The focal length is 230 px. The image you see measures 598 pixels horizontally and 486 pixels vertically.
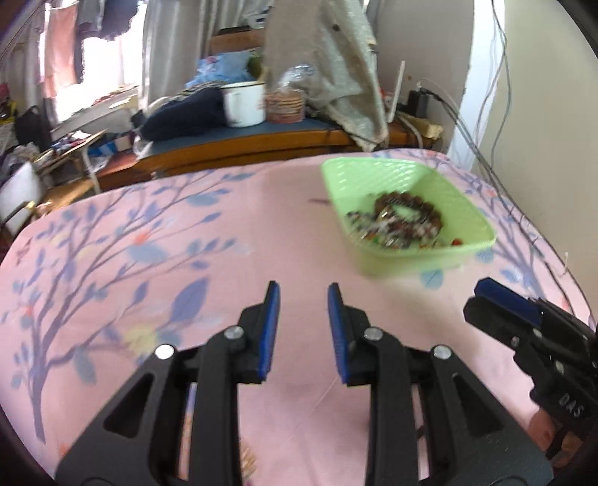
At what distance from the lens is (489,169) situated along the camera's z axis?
45.0 centimetres

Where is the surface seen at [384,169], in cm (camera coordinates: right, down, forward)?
(11.2, -9.0, 28.9)

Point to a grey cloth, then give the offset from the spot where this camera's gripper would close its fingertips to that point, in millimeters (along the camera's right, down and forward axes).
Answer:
(336, 75), offset (66, -342, 229)

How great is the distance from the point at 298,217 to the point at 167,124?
0.329m

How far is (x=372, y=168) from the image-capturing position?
11.23 inches

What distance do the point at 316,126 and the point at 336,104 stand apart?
68 millimetres

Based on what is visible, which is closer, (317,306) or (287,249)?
(317,306)

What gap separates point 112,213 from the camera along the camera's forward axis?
26.9cm

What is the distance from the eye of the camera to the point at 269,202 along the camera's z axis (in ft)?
0.966

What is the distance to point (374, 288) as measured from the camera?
19.7 cm

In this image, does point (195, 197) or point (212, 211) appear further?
point (195, 197)

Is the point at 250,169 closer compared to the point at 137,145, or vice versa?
the point at 250,169

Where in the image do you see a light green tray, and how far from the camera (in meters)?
(410,261), 0.175 meters

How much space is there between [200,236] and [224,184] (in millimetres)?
120

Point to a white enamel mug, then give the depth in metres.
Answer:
(244, 103), 0.368 metres

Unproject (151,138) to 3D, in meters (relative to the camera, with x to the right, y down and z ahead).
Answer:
(-0.305, -0.197, 0.363)

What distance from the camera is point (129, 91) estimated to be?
102.8 cm

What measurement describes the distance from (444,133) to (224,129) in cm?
51.0

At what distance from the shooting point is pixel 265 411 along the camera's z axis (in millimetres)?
119

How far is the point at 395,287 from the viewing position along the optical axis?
0.197 metres
